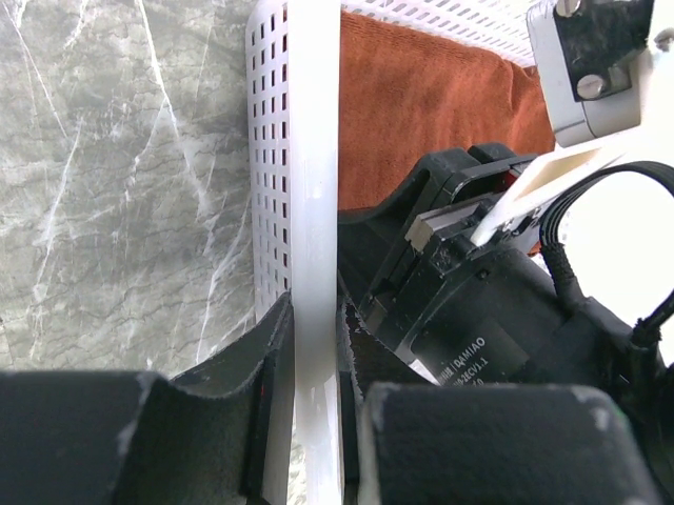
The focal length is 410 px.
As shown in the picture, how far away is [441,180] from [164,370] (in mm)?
170

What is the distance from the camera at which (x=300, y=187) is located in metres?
0.118

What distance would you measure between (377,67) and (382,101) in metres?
0.019

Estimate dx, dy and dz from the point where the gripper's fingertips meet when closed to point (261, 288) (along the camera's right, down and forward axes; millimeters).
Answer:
(-34, 0, 73)

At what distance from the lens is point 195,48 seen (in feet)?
0.629

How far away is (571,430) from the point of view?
0.031m

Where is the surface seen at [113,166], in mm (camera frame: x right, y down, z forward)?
(-97, -39, 179)

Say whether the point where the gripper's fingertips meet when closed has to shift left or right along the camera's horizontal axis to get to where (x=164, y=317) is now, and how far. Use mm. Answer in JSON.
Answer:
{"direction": "left", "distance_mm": 80}

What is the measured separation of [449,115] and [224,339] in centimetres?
20.9

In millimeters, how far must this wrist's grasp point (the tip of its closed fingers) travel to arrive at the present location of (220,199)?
97

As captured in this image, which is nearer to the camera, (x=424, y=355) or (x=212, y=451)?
(x=212, y=451)

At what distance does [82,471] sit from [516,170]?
14.8cm

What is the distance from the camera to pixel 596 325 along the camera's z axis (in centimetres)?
12.8

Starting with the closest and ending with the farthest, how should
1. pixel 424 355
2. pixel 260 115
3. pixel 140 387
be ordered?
pixel 140 387 < pixel 424 355 < pixel 260 115

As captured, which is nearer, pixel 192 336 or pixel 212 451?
pixel 212 451

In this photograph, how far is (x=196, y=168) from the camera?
20.3 centimetres

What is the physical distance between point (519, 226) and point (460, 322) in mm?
38

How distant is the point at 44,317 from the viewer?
0.566ft

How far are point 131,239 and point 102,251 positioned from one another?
1.3 centimetres

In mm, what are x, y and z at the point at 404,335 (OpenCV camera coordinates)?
(24, 28, 142)

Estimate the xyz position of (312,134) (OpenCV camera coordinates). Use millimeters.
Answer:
(-6, -34, 115)

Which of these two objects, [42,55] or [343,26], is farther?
[343,26]

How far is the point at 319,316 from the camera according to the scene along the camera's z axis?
0.131 m

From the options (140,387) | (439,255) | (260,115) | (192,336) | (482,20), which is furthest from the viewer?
(482,20)

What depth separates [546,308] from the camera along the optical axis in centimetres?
13.2

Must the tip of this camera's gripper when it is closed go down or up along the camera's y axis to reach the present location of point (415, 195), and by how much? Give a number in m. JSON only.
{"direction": "up", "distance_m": 0.039}

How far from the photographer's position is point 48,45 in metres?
0.156
